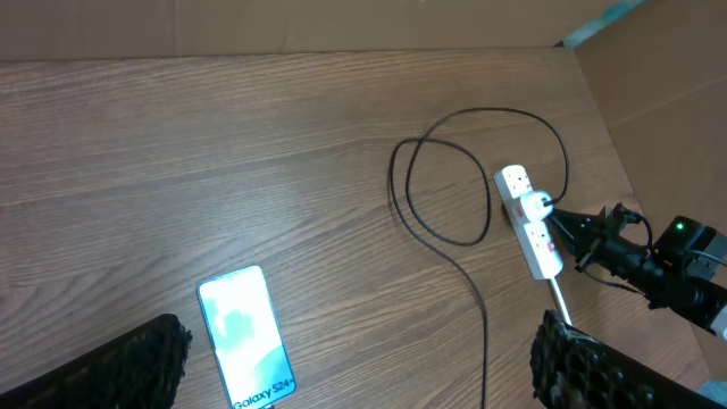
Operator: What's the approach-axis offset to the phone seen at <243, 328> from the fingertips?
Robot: Looks like 10.1 in.
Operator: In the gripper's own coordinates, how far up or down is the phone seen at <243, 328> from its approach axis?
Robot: It's 9.9 in down in the gripper's frame.
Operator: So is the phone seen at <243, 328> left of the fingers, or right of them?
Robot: The answer is left.
